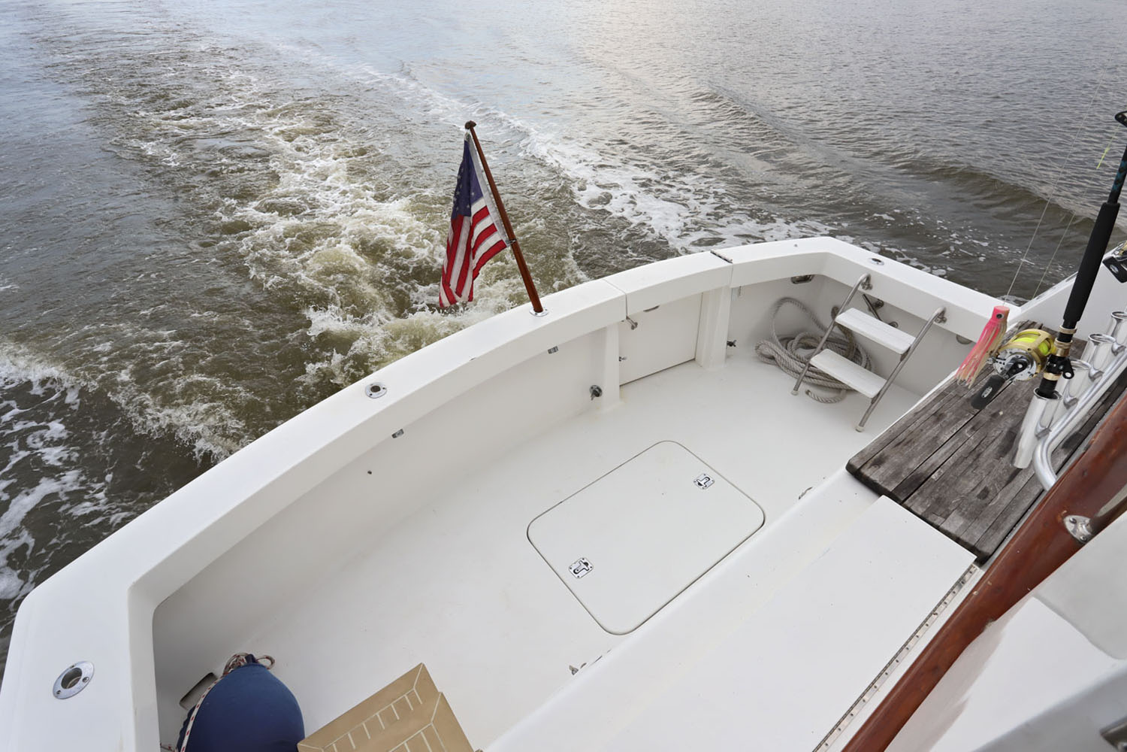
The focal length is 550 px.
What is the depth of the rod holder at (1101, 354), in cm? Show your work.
Endpoints: (1116, 342), (1090, 374)
Physical size ~ 7.6 cm
Size in the image = sqrt((1116 - 1090)**2 + (374 - 342)**2) = 41 px
Distance = focal length * physical size / size in the image = 550 * 7.6 / 41 = 102.0 cm
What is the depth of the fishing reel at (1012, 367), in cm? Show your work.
Endpoints: (970, 403), (1054, 338)
Physical size ~ 21.0 cm
Size in the image = sqrt((1054 - 970)**2 + (403 - 338)**2) = 106 px
Distance = focal length * physical size / size in the image = 550 * 21.0 / 106 = 109.0 cm
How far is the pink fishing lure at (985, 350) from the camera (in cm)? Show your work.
Endpoints: (1007, 306), (962, 383)
Physical size ~ 19.8 cm
Size in the image = sqrt((1007 - 962)**2 + (383 - 306)**2) = 89 px
Distance = focal length * physical size / size in the image = 550 * 19.8 / 89 = 122.4 cm
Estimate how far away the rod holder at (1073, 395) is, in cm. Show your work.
Endpoints: (1094, 368), (1053, 423)
Physical size ~ 12.7 cm
Size in the image = sqrt((1094 - 1053)**2 + (423 - 368)**2) = 69 px
Distance = focal length * physical size / size in the image = 550 * 12.7 / 69 = 101.2 cm
